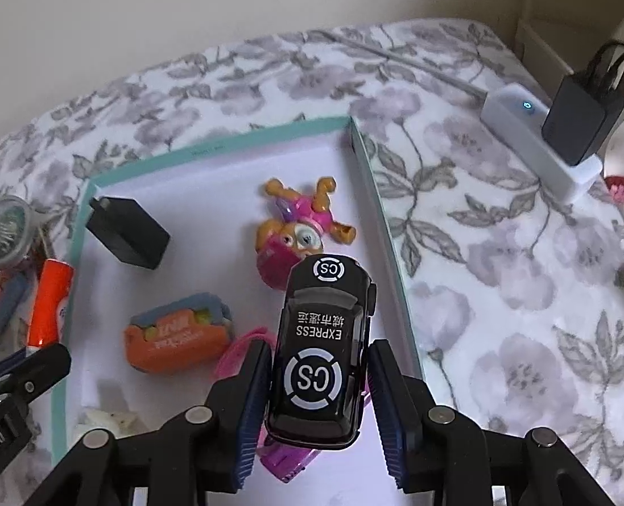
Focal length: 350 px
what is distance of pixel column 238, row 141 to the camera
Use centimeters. Its depth is about 25.9cm.
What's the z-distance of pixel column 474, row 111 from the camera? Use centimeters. It's 28.3cm away.
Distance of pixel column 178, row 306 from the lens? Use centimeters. I'd say 20.3cm.
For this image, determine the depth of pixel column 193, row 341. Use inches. Depth: 7.4in.
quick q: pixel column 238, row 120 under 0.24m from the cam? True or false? False.
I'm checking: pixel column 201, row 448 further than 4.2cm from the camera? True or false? True.
